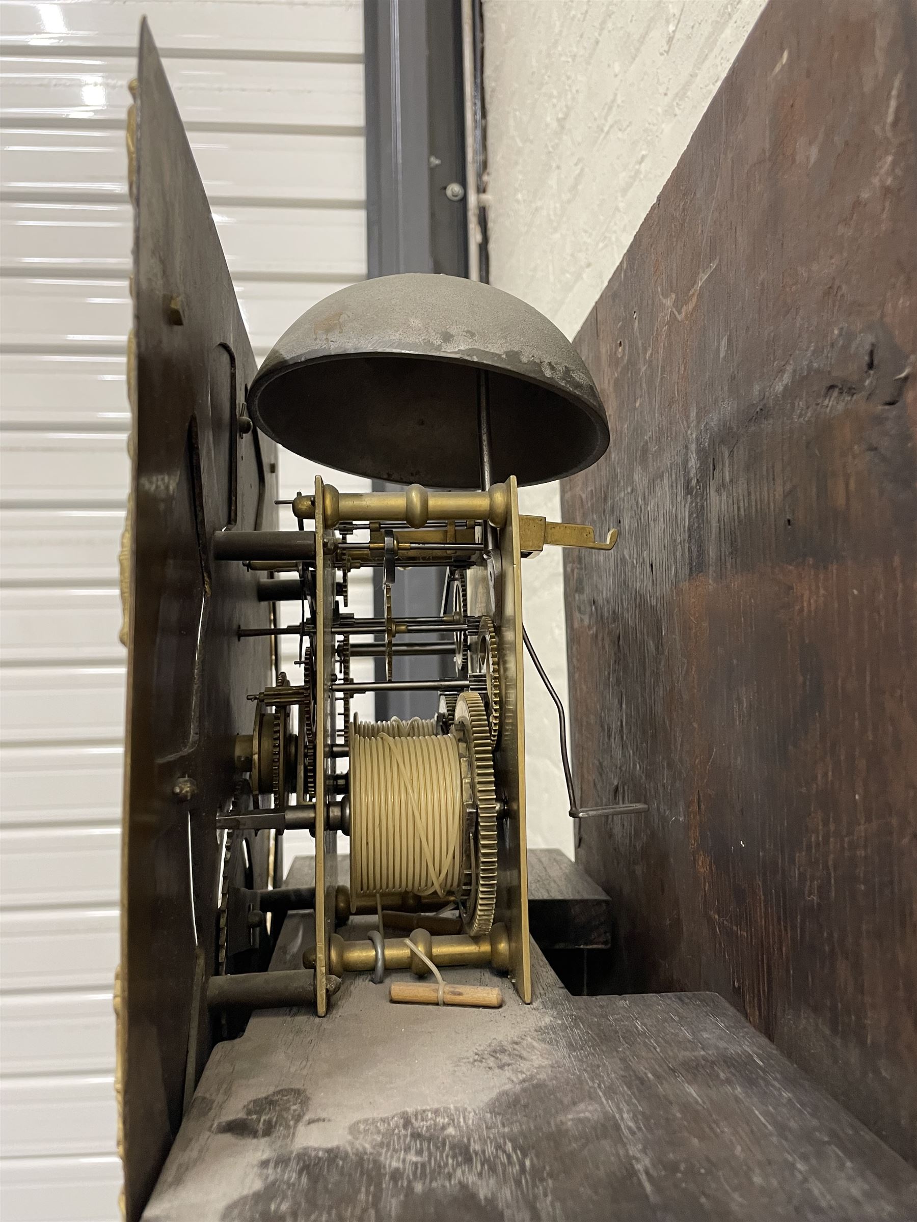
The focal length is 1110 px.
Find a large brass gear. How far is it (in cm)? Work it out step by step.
Pixel: (483, 822)
Opposite edges: (476, 692), (481, 934)
Size in pixels = sqrt((481 - 476)**2 + (934 - 692)**2) = 242 px
Real size ~ 7.7 cm
Depth = focal length * real size / size in pixels = 1110 * 7.7 / 242 = 35.3 cm
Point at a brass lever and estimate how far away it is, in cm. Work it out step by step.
Pixel: (559, 535)
Opposite edges: (518, 530), (616, 540)
Size in pixels = sqrt((616 - 518)**2 + (540 - 530)**2) = 99 px
Real size ~ 3.2 cm
Depth = focal length * real size / size in pixels = 1110 * 3.2 / 99 = 35.9 cm
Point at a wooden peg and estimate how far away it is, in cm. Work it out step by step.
Pixel: (449, 994)
Opposite edges: (389, 990), (502, 999)
Size in pixels = sqrt((502 - 389)**2 + (999 - 990)**2) = 113 px
Real size ~ 3.4 cm
Depth = focal length * real size / size in pixels = 1110 * 3.4 / 113 = 33.4 cm
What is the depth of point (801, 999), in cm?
29.6
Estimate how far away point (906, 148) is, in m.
0.254
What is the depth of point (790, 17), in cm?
29.4
